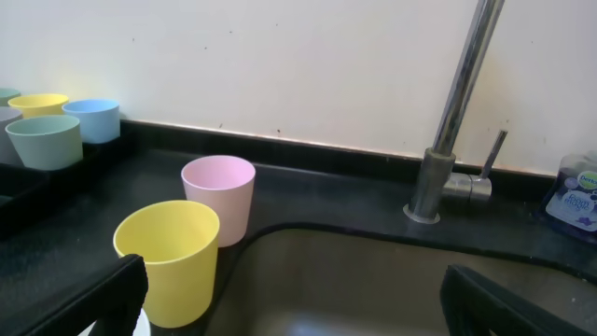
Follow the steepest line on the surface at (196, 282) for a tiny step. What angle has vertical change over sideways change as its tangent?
84 degrees

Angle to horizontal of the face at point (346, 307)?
1 degree

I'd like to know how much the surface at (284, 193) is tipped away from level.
0 degrees

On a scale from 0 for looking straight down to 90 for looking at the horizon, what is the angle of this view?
62 degrees

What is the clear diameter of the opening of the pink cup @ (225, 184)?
0.066 metres

